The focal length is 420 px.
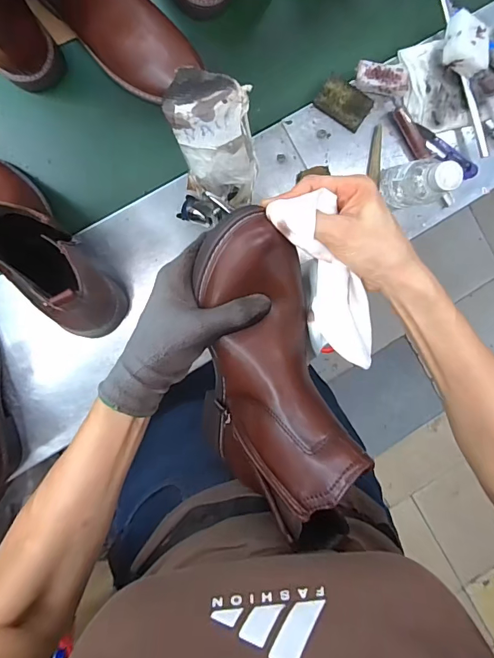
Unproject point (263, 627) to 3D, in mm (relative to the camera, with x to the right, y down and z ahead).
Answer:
(10, 151, 250)

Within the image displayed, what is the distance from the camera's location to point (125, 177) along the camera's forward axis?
1.820 ft

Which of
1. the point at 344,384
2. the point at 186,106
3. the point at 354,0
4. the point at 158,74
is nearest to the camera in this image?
the point at 186,106

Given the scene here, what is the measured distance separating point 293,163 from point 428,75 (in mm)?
214

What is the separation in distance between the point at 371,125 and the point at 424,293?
337mm

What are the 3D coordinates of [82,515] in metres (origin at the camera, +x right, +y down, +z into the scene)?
(-0.120, 0.131, 0.349)

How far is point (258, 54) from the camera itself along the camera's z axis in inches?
20.26

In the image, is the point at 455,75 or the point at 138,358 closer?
the point at 138,358

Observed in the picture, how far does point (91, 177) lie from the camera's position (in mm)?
553

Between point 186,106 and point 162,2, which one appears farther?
point 162,2

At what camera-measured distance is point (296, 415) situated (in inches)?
13.07

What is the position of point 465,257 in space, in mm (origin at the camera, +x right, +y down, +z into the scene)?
(761, -262, 1392)

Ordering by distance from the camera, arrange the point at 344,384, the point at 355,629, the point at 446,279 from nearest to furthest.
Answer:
the point at 355,629
the point at 446,279
the point at 344,384

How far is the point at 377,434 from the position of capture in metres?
1.548

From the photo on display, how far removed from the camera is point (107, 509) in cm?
36.2

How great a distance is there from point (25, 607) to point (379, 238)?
36.0 centimetres

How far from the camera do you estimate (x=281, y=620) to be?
25.3 cm

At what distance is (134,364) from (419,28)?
62.3 centimetres

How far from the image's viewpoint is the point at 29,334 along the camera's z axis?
23.29 inches

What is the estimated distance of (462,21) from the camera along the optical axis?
0.444 metres

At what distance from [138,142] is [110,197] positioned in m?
0.084

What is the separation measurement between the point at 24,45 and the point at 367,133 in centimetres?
42.2

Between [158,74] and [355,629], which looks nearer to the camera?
[355,629]
